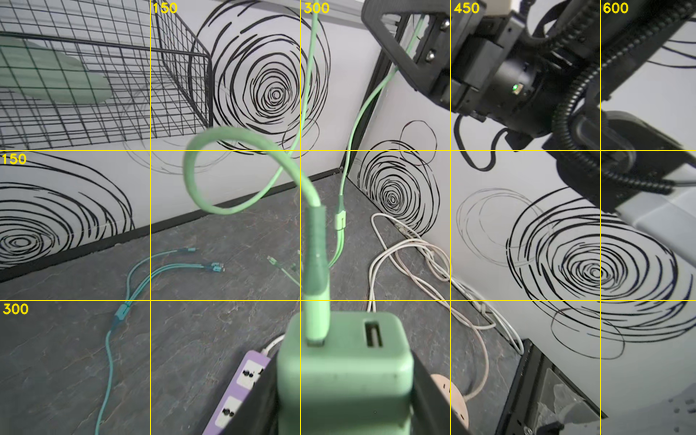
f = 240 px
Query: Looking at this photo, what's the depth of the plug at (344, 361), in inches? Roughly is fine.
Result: 3 inches
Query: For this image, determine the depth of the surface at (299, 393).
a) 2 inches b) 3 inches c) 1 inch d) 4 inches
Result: b
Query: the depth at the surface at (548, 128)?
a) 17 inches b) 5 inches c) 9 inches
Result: c
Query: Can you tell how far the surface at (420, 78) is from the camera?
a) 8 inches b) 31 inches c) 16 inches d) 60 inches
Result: a
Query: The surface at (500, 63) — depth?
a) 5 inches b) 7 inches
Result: b
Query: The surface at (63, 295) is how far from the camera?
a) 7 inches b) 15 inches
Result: b
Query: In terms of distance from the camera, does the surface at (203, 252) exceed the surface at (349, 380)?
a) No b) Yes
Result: b
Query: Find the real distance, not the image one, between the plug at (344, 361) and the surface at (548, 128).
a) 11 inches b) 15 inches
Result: a
